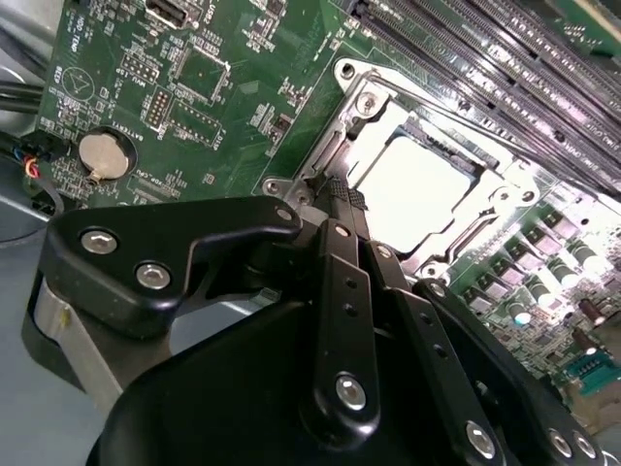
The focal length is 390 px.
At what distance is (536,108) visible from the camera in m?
0.142

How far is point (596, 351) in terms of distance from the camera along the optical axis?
208mm

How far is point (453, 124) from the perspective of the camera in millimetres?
148

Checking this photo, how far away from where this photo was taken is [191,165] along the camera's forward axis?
0.162 m

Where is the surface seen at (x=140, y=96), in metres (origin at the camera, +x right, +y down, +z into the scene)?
(-0.065, -0.052, 0.148)

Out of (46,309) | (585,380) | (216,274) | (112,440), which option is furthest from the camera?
(585,380)

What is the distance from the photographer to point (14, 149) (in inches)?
5.66

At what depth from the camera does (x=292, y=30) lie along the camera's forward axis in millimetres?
135

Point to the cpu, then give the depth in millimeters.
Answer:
[417,185], 155 millimeters

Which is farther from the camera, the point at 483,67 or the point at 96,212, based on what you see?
the point at 483,67

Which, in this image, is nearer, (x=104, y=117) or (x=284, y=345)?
(x=284, y=345)

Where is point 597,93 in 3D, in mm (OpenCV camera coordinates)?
(106, -50, 139)

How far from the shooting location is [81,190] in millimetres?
171

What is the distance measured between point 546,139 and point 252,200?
119mm

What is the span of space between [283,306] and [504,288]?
137 mm

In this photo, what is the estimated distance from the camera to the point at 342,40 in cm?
13.6

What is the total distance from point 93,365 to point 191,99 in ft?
0.365

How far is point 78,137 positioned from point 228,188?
65mm
